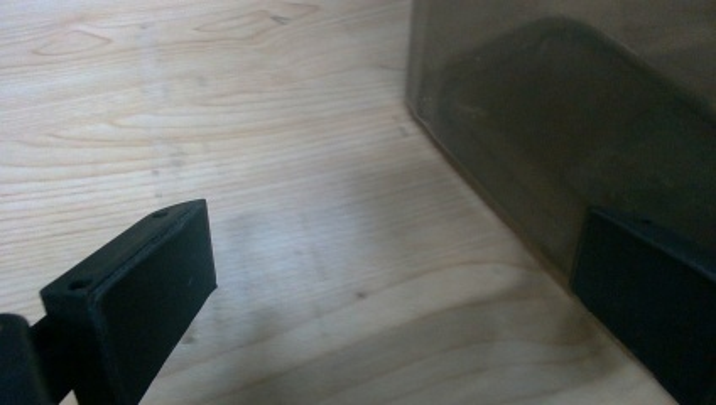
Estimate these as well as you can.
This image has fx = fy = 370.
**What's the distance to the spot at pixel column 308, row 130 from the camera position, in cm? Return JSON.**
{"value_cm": 15.3}

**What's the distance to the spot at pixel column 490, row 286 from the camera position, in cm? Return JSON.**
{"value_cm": 12.6}

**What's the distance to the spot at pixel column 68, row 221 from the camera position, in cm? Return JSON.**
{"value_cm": 12.9}

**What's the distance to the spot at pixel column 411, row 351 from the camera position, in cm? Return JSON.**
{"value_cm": 11.4}

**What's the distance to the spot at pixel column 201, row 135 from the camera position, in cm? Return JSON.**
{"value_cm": 14.9}

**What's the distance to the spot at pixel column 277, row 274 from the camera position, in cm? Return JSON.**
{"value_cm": 12.4}

